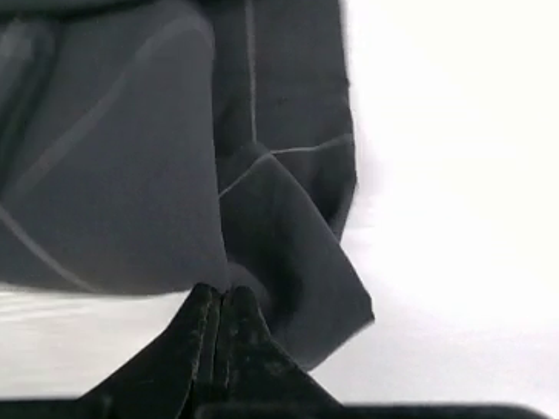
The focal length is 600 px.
### From pixel [66, 375], how far is pixel [400, 57]? In inches, please. Use a full sentence.
As the crow flies, pixel [66, 375] to pixel [400, 57] is 7.6 inches.

### the depth at pixel [357, 192]? In inches, please. Use a full sentence.
Pixel [357, 192] sits 10.0 inches from the camera.

### Camera-to-pixel [459, 68] range? In inches, please. Use a full sentence.
The camera is separated from pixel [459, 68] by 10.3 inches.

### So is pixel [482, 19] further from the camera than 20 inches, would you say? (Y/N)
N

### Is the separation between pixel [49, 281] and the camera under 5 inches? (Y/N)
N

### Please determine how far apart pixel [482, 19] and pixel [357, 192] are. In inches, please. Use a full sentence.
The straight-line distance between pixel [482, 19] and pixel [357, 192] is 3.7 inches.

### Can you tell how far pixel [527, 42] is from the camera? In inches, please. Use a full sentence.
The distance between the camera and pixel [527, 42] comes out to 10.5 inches.

### does pixel [400, 57] sit further than 20 inches away from the lens
(Y/N)
N

